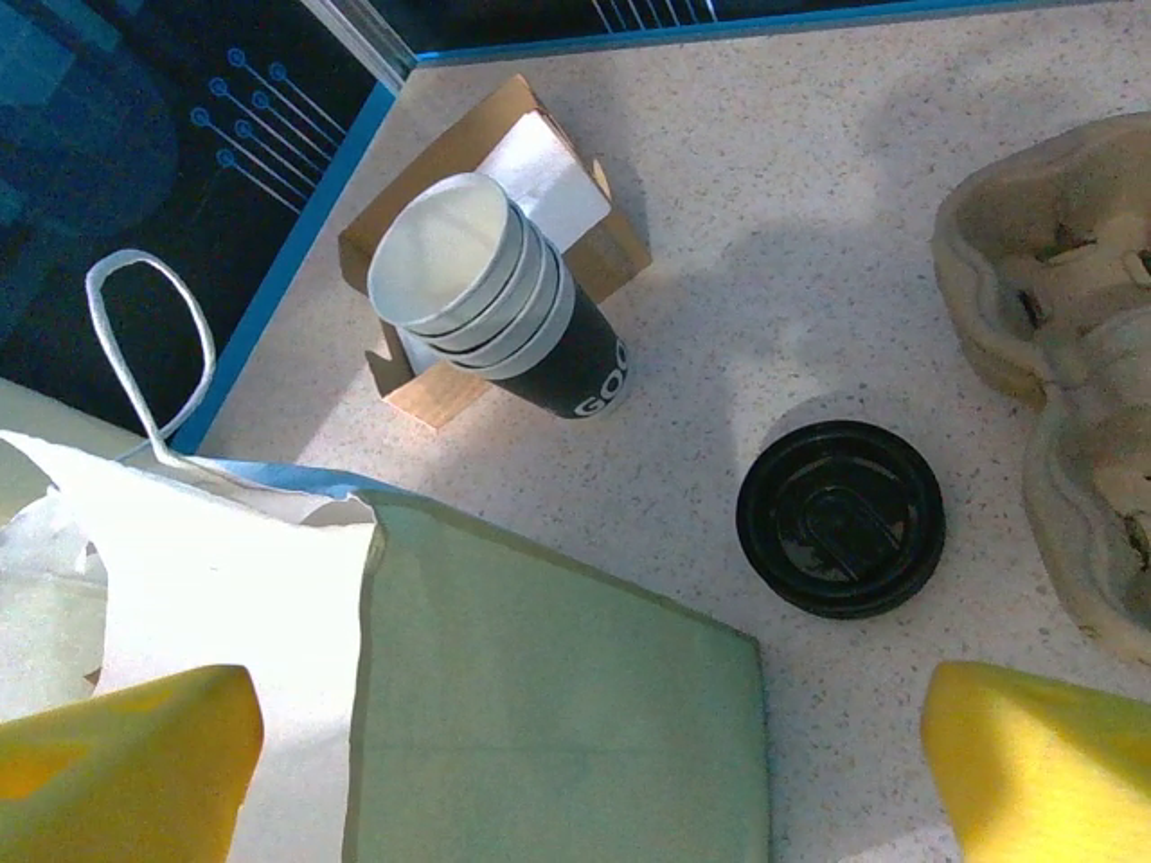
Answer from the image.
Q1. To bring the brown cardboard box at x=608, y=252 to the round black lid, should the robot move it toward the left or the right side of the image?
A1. right

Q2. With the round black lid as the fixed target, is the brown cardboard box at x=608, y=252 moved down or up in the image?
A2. down

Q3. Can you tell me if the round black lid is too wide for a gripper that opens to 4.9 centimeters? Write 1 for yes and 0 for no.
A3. 1

